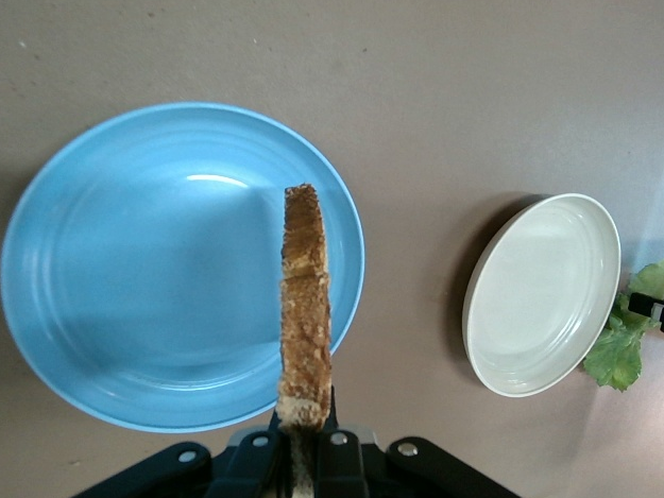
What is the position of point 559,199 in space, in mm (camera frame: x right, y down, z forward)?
(196, -43, 352)

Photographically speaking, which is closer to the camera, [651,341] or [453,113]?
[453,113]

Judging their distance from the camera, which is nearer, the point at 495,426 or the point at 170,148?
the point at 170,148

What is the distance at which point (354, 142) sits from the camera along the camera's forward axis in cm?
28.6

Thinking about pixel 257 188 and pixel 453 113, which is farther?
pixel 453 113

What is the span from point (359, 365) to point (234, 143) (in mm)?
200

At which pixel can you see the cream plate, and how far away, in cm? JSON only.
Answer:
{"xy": [543, 294], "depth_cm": 40.3}

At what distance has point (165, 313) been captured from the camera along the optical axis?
250mm

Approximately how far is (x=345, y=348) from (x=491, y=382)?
152 millimetres

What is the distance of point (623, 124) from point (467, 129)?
19.6 cm

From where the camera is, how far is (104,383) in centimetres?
23.4

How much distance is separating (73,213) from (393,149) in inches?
8.13

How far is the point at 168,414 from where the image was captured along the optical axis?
0.252 m

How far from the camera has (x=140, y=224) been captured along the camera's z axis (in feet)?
0.764

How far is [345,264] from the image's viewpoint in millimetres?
285

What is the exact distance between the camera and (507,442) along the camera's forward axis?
0.449 meters

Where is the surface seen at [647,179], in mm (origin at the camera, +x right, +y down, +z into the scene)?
(340, -75, 439)

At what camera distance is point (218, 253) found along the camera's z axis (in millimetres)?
256
